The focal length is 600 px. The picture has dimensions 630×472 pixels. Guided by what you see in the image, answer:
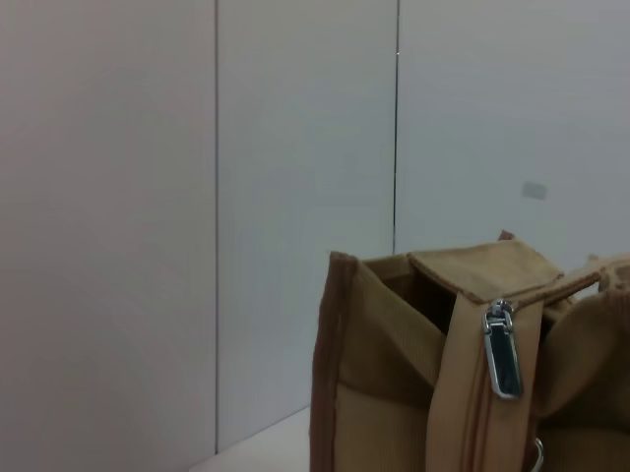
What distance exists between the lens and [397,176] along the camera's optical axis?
917mm

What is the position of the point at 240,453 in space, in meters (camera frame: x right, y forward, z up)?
(-0.067, 0.598, -0.214)

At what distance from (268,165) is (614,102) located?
47.4cm

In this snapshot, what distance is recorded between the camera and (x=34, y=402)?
0.420m

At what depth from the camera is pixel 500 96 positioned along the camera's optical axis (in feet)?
2.789

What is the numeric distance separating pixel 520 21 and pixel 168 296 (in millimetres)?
625

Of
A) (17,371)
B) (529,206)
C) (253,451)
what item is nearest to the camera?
(17,371)

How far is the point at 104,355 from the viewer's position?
0.468m

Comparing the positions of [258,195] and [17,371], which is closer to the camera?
[17,371]

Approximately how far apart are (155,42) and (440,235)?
0.530m

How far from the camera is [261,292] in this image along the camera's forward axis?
0.636 metres

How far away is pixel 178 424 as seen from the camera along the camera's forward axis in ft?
1.760

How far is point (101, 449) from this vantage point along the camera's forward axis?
46.8 cm

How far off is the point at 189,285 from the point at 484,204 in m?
0.490

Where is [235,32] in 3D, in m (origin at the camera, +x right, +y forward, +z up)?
(-0.071, 0.589, 0.201)

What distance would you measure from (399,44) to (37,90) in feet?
2.013

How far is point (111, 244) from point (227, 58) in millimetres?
222

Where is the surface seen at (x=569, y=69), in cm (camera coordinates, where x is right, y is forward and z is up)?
(34.8, 80.9, 22.7)

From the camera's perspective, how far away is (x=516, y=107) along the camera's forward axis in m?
0.841

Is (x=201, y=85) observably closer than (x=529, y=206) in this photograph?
Yes

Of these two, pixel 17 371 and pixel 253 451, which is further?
pixel 253 451

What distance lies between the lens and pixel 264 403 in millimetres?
639

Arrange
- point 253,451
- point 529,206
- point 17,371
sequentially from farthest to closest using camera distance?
point 529,206, point 253,451, point 17,371
